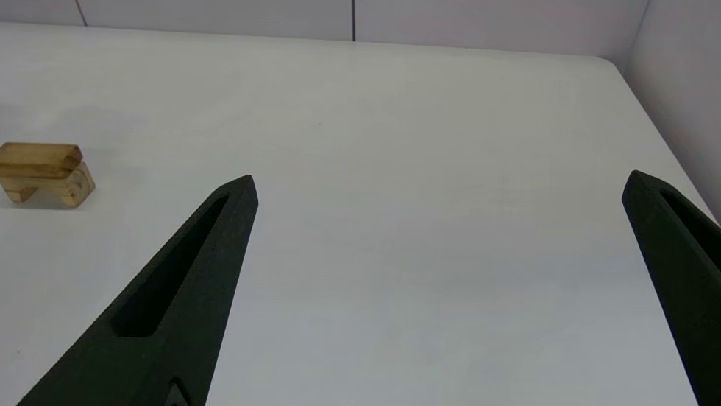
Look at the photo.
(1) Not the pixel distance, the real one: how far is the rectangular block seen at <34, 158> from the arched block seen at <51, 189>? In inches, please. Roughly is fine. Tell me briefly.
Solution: Around 1 inch, point to point.
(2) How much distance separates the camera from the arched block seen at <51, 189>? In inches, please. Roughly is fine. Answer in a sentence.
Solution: The depth is 15 inches.
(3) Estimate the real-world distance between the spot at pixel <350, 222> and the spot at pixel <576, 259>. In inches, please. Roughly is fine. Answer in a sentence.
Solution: My estimate is 7 inches.
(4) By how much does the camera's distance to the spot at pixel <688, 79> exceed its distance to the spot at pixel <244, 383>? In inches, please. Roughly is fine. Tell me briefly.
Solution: Estimated 9 inches.
